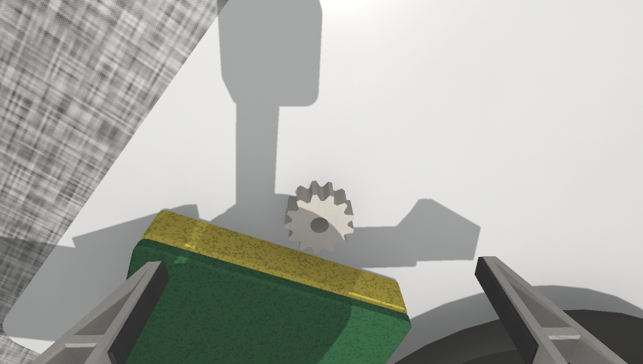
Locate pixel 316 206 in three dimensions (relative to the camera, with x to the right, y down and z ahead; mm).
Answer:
(-2, 9, 136)

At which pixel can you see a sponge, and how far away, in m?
[260, 302], 0.137 m

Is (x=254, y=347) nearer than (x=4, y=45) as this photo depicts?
No

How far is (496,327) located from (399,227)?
6.3 centimetres

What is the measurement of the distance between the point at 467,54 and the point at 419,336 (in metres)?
0.137

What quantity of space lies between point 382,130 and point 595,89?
77mm

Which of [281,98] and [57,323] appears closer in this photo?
[281,98]

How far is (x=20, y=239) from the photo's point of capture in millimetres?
152

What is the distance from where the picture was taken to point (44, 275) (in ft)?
0.526

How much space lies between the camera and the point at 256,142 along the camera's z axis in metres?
0.136

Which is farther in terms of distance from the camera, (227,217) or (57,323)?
(57,323)

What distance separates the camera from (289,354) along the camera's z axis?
150 mm

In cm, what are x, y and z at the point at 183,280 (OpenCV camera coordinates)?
(-5.0, 3.5, 13.1)

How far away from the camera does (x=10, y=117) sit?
129mm

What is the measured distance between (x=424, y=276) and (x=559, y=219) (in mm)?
62

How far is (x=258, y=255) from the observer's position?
14.4 cm

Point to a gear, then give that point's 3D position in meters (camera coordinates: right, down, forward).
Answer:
(318, 207), at (-0.001, 0.009, 0.136)

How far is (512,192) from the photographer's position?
0.149 m

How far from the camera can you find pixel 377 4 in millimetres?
116
